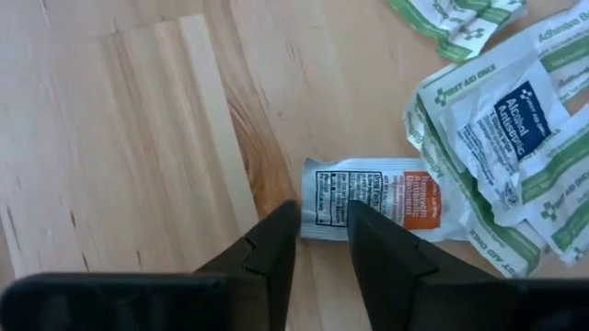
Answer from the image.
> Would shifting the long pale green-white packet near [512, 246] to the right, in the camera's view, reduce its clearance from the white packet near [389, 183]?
no
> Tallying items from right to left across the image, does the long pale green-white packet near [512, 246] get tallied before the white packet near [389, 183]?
yes
